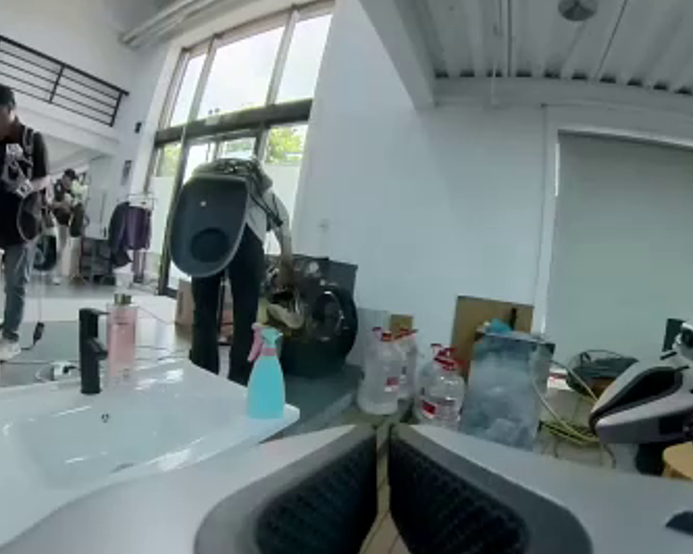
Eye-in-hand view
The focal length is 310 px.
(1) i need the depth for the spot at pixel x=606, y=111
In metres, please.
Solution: 2.048
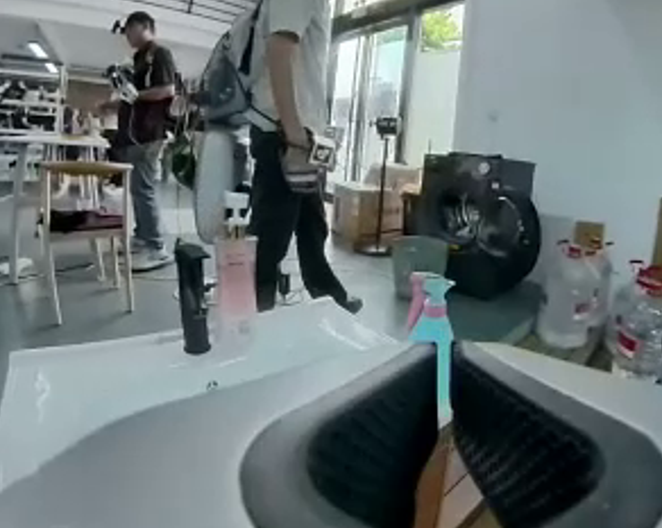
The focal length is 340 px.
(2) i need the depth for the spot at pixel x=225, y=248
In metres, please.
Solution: 0.602
